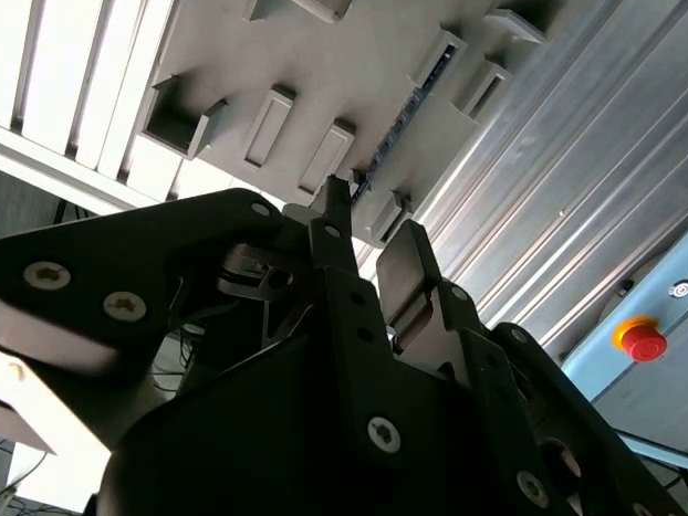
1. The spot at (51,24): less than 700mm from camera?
Yes
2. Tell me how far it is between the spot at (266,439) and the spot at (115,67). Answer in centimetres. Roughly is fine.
31cm
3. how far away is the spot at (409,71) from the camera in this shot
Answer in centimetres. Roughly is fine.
29cm
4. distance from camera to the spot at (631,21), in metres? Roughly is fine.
0.28m
